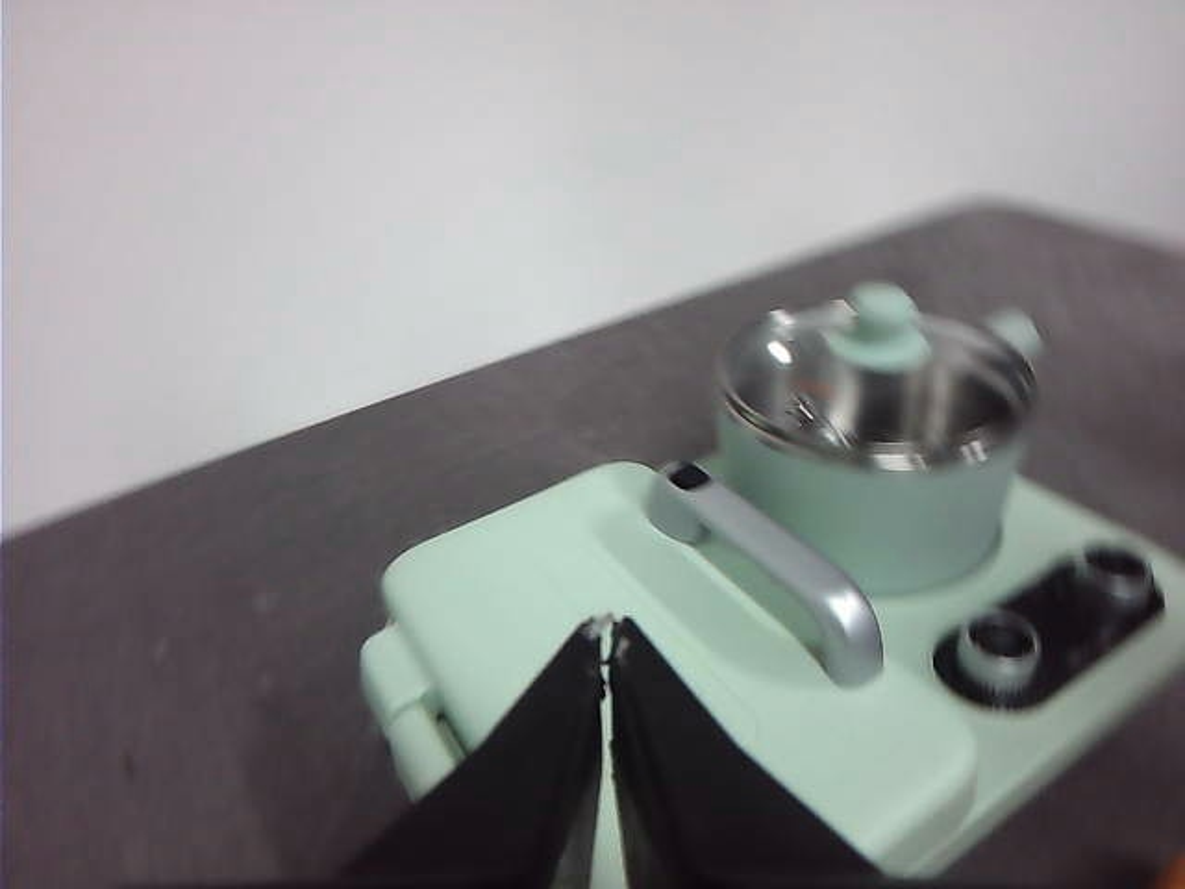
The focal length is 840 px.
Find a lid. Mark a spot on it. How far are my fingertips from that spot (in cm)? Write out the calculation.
Where the fingertips would meet: pixel (613, 647), depth ~ 12.3 cm
Lid: pixel (865, 380), depth ~ 43.0 cm
Forward = object depth - fingertip depth = 43.0 - 12.3 = 30.7 cm
Right of the fingertips ~ 13.1 cm
Down from the fingertips ~ -6.3 cm
Straight-line distance = sqrt(forward**2 + right**2 + down**2) = sqrt(30.7**2 + 13.1**2 + (-6.3)**2) = 34.0 cm
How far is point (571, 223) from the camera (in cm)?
77.5
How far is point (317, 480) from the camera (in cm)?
65.5
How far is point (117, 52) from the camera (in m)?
0.535
